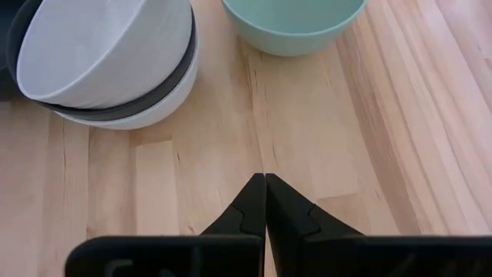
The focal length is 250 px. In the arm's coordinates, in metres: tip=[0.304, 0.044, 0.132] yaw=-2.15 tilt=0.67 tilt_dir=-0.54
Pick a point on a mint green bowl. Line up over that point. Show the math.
Mint green bowl: at (296, 19)
Spot straight below the gripper: (259, 203)
Error right in the image ≈ 0.046 m
Error up in the image ≈ 0.208 m
Image right, in the arm's axes = (cos(yaw), sin(yaw)) = (cos(-2.15), sin(-2.15)) = (-0.547, -0.837)
Image up, in the arm's axes = (-sin(yaw), cos(yaw)) = (0.837, -0.547)
Move = error right × image right + error up × image up = 0.046 × (-0.547, -0.837) + 0.208 × (0.837, -0.547) = (0.149, -0.152) m
New position = tip + move = (0.304, 0.044) + (0.149, -0.152) = (0.453, -0.108) m
Distance to move = √(0.149² + (-0.152)²) = 0.213 m
Lined up already (within 0.02 m)? 0.213 ≥ 0.02, so no
